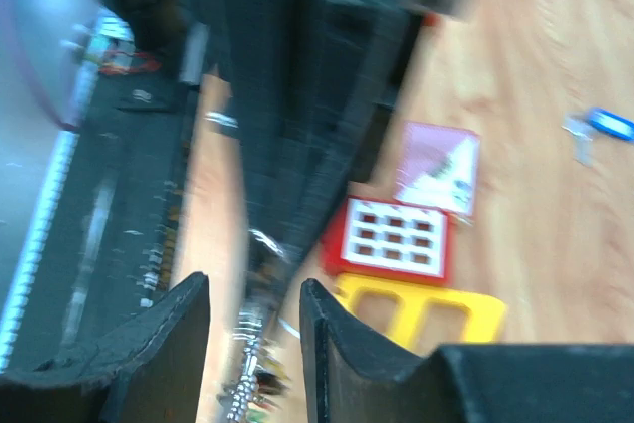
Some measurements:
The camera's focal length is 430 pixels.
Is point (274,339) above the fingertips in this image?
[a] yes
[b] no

b

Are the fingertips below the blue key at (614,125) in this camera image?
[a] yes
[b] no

a

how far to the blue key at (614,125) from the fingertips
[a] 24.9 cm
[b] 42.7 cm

b

